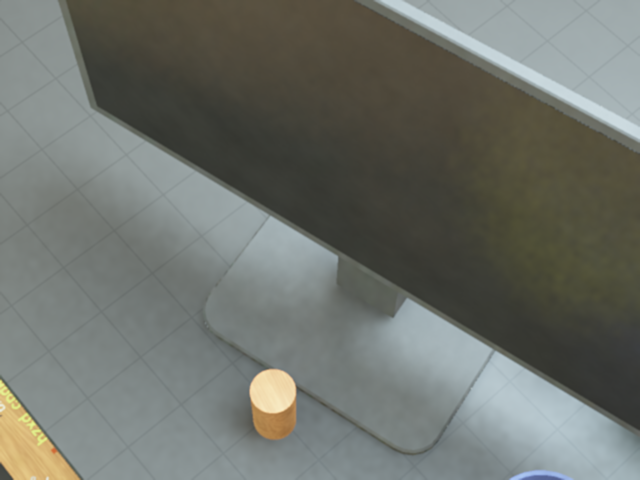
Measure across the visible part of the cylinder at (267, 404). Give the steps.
Real size ≈ 3.1 cm
Endpoints: (252, 404), (295, 404)
Apparent size = 295 - 252 = 43 px
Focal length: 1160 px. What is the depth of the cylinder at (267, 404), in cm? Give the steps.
Distance = focal length × real size / apparent size = 1160 × 3.1 / 43 = 83.6 cm
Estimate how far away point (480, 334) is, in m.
0.842
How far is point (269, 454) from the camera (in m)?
0.903
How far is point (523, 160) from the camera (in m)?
0.627
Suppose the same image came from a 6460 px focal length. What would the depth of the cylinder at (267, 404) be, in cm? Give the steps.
Distance = focal length × real size / apparent size = 6460 × 3.1 / 43 = 465.7 cm
